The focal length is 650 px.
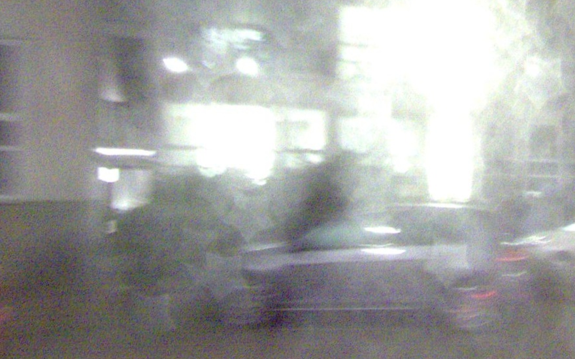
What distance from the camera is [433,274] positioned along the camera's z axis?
730 cm

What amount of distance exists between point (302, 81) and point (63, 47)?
7.60 meters

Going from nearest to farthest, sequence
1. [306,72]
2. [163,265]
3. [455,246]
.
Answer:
[455,246], [163,265], [306,72]

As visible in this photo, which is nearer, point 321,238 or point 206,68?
point 321,238

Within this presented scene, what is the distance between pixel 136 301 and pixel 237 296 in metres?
2.31

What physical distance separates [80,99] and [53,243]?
4.15 meters

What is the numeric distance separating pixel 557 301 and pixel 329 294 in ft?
12.2

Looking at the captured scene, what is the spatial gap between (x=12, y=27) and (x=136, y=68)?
1504 cm

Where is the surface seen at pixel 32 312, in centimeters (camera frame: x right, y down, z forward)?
(-328, 169, 889)

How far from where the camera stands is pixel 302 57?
67.8 feet

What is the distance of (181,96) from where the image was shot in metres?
19.9

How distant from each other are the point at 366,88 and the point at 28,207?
42.2ft

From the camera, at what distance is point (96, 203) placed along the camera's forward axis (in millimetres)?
19426

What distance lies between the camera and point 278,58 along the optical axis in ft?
68.1

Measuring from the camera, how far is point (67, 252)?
50.9 ft

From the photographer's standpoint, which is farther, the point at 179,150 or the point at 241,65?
the point at 179,150

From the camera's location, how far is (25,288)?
1089cm

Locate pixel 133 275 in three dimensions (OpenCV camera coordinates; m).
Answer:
(-2.57, 1.58, 11.35)

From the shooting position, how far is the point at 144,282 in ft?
38.2

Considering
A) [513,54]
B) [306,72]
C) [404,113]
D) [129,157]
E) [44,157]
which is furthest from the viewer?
[404,113]

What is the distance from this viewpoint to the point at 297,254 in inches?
307

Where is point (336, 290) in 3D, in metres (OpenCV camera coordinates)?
(0.58, 1.25, 7.57)

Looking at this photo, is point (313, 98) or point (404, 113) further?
point (404, 113)
